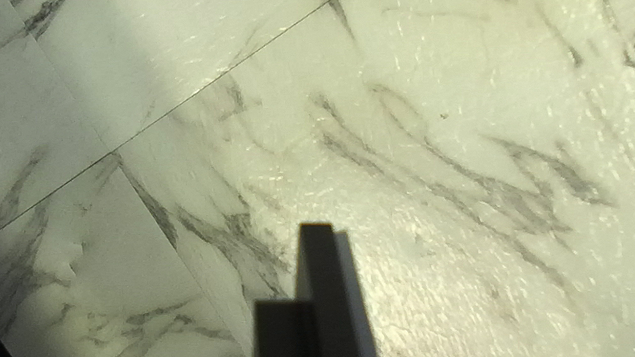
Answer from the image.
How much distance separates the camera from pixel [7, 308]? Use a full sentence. From the lens, pixel [7, 308] is about 63.0 centimeters away.
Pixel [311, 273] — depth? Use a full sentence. Relative to the camera, pixel [311, 273] sits at a depth of 12.6 centimeters.
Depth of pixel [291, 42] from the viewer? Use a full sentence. Seen from the camera, pixel [291, 42] lies at a depth of 57.4 centimeters.
